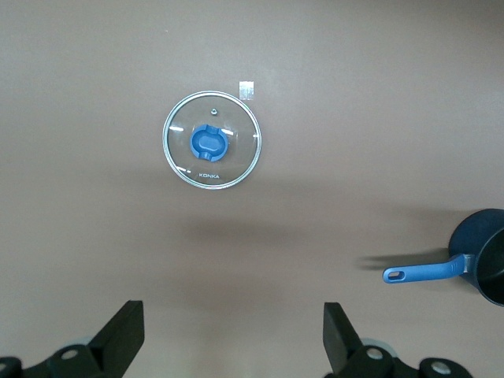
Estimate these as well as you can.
Question: Does the blue knob have a width below 3 cm? Reply YES or NO.
Answer: NO

Question: The blue knob: which way does the handle have to move to get there, right or left?
Answer: left

Question: What vertical direction in the picture is the blue knob from the handle, up or down?
Answer: up

